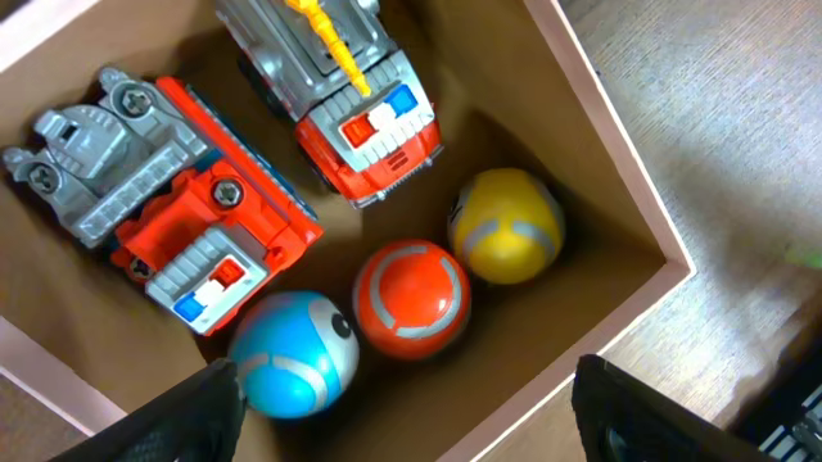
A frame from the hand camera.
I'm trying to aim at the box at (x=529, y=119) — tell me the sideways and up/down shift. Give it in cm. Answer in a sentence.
Move the gripper 5.1 cm to the right and 3.6 cm up.

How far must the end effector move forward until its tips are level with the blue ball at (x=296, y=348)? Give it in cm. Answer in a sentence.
It's 6.3 cm.

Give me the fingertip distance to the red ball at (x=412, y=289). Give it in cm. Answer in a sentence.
The gap is 8.9 cm.

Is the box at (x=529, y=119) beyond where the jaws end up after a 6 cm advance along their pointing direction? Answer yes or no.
Yes

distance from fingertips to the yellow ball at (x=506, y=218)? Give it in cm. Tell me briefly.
Approximately 10.6 cm.

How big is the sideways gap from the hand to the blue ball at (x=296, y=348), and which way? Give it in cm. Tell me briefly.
Maybe 4.8 cm to the left.

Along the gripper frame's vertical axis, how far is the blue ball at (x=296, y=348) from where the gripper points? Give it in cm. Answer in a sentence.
The up/down move of the end effector in its own frame that lines it up with the blue ball at (x=296, y=348) is 4.7 cm down.

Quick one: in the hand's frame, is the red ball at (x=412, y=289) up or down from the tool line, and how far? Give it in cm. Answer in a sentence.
In the tool frame, the vertical correction needed to align with the red ball at (x=412, y=289) is 3.1 cm down.

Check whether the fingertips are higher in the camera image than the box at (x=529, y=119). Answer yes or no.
No.

